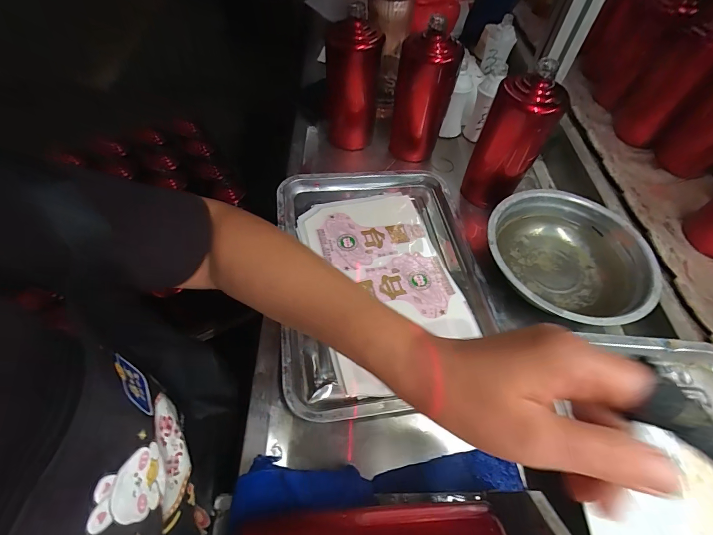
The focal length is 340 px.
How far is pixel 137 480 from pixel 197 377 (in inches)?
7.21

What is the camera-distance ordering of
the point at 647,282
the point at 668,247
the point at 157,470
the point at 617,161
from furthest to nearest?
the point at 617,161
the point at 668,247
the point at 647,282
the point at 157,470

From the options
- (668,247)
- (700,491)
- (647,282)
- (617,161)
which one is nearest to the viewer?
(700,491)

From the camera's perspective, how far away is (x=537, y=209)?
19.06 inches

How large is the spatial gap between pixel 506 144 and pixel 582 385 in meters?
0.395

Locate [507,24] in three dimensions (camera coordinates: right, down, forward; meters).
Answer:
(0.290, -0.467, 0.652)

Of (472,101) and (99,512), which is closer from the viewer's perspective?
(99,512)

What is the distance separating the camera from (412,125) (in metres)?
0.546

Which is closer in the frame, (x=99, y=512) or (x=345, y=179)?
(x=99, y=512)

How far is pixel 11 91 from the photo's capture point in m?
0.832

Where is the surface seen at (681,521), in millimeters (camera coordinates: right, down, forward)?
(263, 206, 275)

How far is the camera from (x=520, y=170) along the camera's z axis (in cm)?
47.3

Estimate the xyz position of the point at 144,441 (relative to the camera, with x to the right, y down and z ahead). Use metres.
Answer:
(-0.134, 0.110, 0.214)

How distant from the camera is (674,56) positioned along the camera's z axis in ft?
1.788

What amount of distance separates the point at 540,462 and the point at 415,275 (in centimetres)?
30.2

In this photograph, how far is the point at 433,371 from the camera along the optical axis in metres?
0.184

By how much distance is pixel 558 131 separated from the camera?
600 millimetres

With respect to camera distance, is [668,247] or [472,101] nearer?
[668,247]

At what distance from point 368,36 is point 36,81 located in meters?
0.931

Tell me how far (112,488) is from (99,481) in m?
0.011

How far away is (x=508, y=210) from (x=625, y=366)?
1.151ft

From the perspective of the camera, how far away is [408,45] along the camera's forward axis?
1.609 feet

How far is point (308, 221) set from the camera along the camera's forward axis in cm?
47.5
